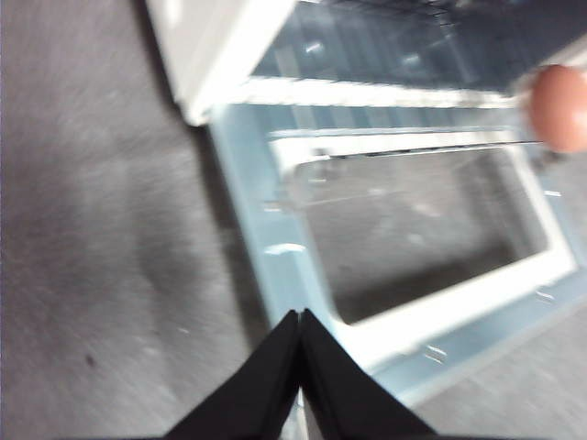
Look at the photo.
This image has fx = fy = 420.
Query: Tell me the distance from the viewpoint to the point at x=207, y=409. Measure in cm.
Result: 7.5 centimetres
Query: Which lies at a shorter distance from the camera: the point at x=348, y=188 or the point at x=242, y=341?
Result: the point at x=242, y=341
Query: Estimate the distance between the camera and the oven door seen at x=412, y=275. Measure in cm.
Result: 29.4 centimetres
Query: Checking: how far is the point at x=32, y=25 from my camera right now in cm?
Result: 22.0 centimetres
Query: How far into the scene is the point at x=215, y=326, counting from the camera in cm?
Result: 21.2 centimetres
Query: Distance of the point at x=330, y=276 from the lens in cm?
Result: 25.9 centimetres
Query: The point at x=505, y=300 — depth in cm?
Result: 27.0 centimetres
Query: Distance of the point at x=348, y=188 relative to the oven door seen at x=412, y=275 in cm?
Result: 7.6 centimetres
